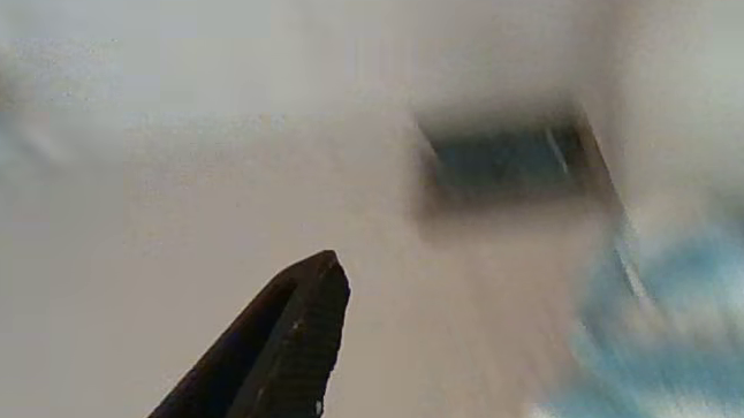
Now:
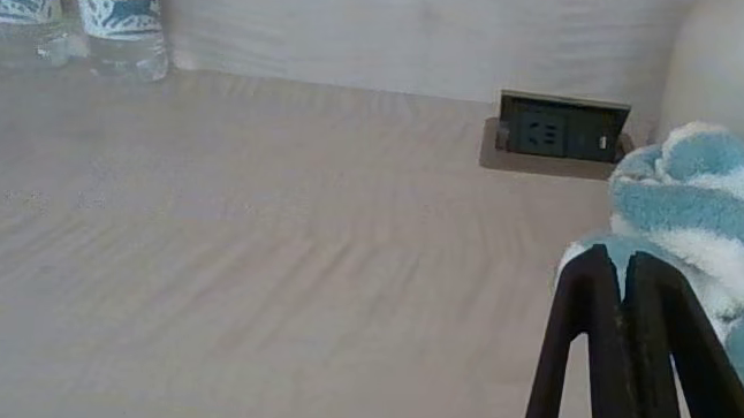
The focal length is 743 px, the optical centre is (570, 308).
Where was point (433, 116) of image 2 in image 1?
[350, 153]
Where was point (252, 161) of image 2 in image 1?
[140, 293]
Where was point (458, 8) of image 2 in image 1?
[348, 8]
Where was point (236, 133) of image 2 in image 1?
[117, 245]
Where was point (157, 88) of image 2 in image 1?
[16, 191]
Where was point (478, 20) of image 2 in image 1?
[376, 17]
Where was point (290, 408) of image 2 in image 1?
out of view
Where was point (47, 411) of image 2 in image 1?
out of view
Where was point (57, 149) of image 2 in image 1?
out of view
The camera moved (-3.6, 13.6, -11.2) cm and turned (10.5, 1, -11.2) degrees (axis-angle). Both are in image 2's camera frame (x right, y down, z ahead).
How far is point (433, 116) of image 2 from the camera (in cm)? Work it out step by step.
Match in image 1: (350, 153)
Lens distortion: small
With the camera's turn undone = (350, 153) rotated by (-10.5, -1, 11.2) degrees = (362, 250)
Disparity in y = 250 − 116 = 134 px
Pixels from centre = 250 − 308 = -58 px
Depth = (focal length × move down − pixels from centre × move ahead) ÷ disparity = (743 × 13.6 − (-58) × (-11.2)) ÷ 134 = (10104.8 − 649.6) ÷ 134 = 9455.2 ÷ 134 = 70.6 cm
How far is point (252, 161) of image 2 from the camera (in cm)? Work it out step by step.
Match in image 1: (140, 293)
Lens distortion: small
With the camera's turn undone = (140, 293) rotated by (-10.5, -1, 11.2) degrees = (119, 344)
Disparity in y = 344 − 161 = 183 px
Pixels from centre = 344 − 308 = 36 px
Depth = (focal length × move down − pixels from centre × move ahead) ÷ disparity = (743 × 13.6 − 36 × (-11.2)) ÷ 183 = (10104.8 − (-403.2)) ÷ 183 = 10508 ÷ 183 = 57.4 cm
